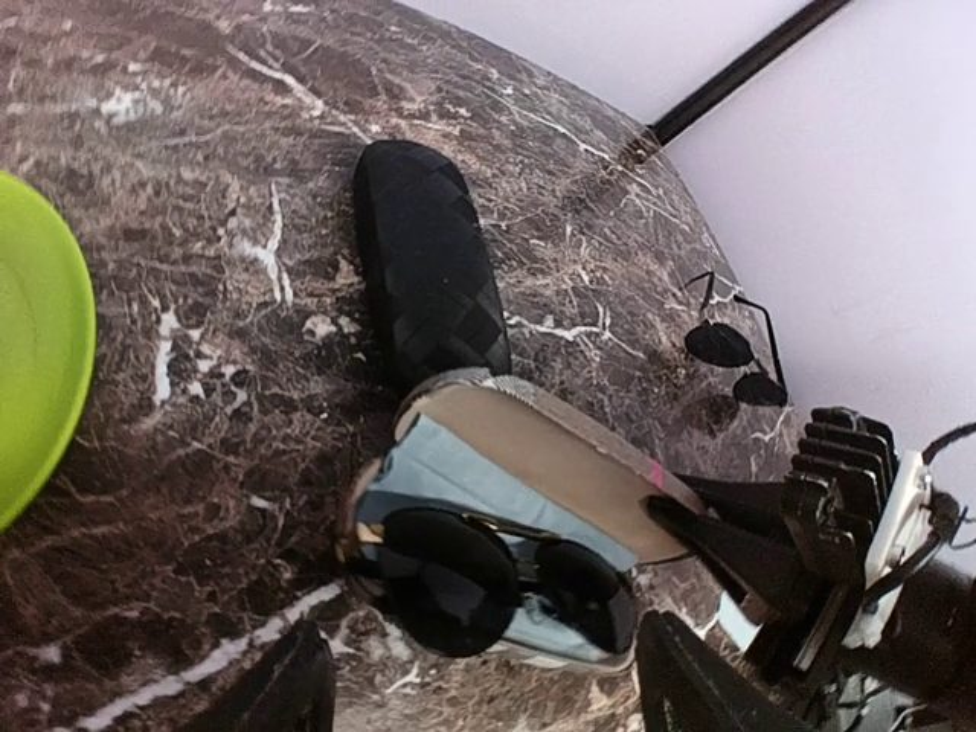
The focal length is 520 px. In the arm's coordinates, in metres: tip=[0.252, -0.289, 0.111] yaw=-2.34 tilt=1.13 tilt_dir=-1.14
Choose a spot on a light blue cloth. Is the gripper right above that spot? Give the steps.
Light blue cloth: pixel (432, 468)
Where the gripper would land: (313, 649)
Gap right in the image ≈ 0.029 m
Gap up in the image ≈ 0.068 m
Image right, in the arm's axes = (cos(yaw), sin(yaw)) = (cos(-2.34), sin(-2.34)) = (-0.696, -0.718)
Image up, in the arm's axes = (-sin(yaw), cos(yaw)) = (0.718, -0.696)
Move = gap right · image right + gap up · image up = 0.029 · (-0.696, -0.718) + 0.068 · (0.718, -0.696) = (0.029, -0.068) m
Target = tip + move = (0.252, -0.289) + (0.029, -0.068) = (0.281, -0.357) m
Length of the move = √(0.029² + (-0.068)²) = 0.074 m
Lined up (within 0.02 m)? 0.074 ≥ 0.02, so no
